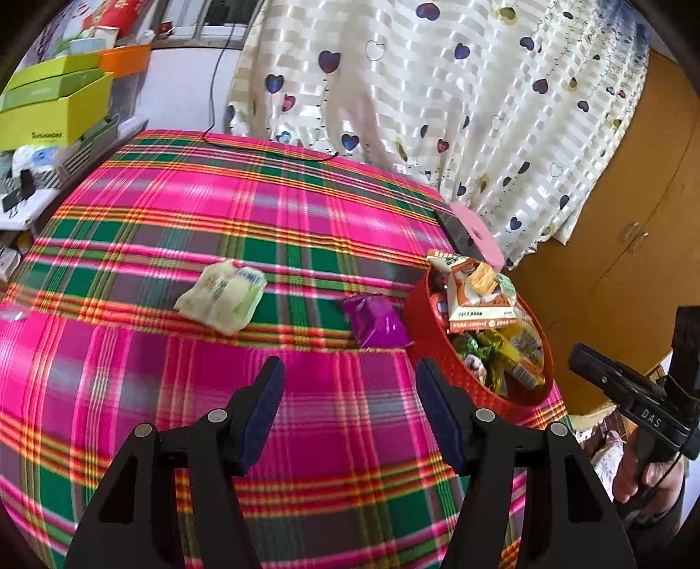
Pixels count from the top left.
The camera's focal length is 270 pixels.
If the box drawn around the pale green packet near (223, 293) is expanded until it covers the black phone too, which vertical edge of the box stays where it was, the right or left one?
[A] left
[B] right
A
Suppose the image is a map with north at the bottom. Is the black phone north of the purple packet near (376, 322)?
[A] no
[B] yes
A
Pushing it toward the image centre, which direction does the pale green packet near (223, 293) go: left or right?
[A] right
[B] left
A
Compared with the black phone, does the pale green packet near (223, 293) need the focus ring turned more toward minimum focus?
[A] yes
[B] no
A
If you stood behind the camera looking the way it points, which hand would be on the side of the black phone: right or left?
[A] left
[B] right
B
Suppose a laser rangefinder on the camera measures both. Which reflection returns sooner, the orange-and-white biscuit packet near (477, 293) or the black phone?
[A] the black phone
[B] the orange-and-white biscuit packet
B
